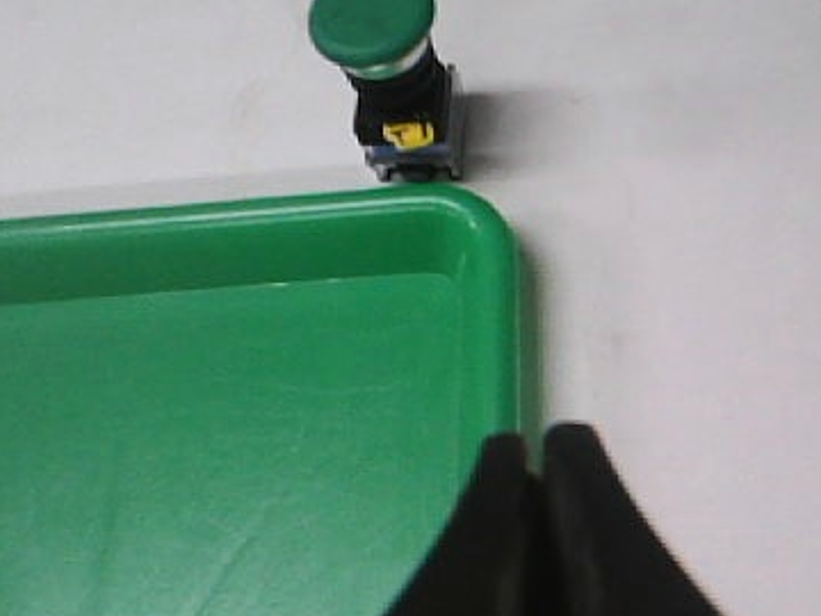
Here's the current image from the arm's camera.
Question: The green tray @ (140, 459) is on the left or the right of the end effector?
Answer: left

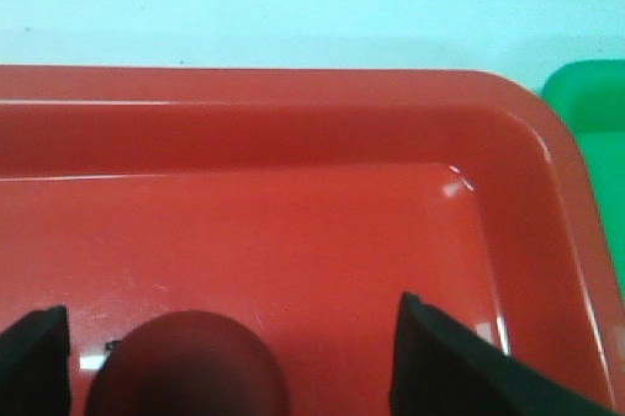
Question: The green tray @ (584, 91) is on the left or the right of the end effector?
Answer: right

